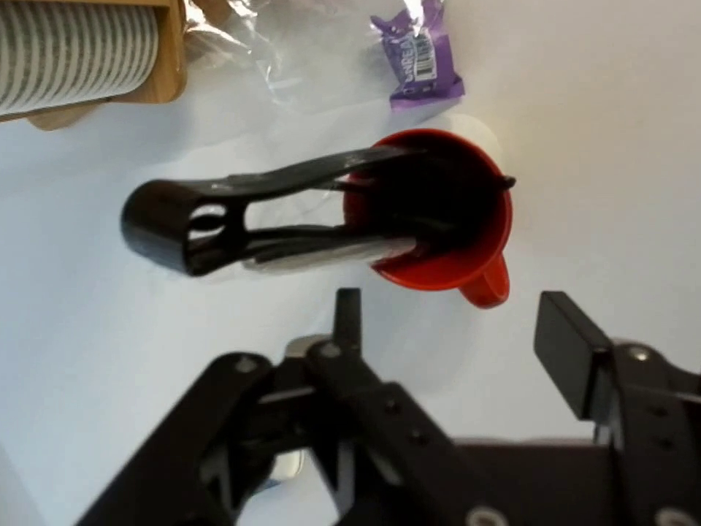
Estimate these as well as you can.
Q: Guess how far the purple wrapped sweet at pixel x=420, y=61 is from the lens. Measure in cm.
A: 32.9 cm
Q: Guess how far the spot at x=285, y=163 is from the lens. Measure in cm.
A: 40.5 cm
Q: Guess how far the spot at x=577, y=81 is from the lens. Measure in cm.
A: 33.0 cm
